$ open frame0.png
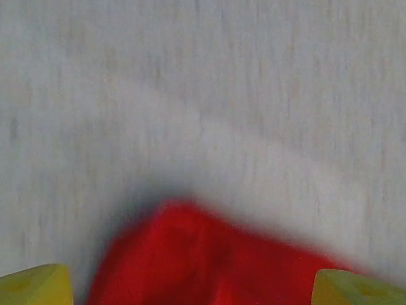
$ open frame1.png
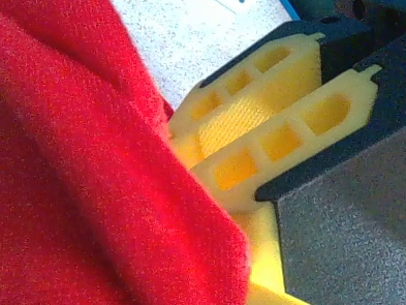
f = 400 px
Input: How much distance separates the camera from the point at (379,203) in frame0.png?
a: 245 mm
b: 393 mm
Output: a
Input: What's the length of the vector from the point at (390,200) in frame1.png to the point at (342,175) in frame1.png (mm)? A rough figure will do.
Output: 12 mm
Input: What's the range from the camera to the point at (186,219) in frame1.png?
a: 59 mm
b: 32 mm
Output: a
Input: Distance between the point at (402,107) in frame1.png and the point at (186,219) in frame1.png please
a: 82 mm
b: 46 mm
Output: b
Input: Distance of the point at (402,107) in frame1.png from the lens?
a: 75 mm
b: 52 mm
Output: a
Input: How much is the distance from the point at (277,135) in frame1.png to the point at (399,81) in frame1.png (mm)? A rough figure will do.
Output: 26 mm
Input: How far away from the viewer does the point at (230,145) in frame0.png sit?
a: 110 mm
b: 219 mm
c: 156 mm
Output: b
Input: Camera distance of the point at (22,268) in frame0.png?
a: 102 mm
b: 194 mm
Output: b
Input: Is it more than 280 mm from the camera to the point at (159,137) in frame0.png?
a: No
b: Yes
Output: a
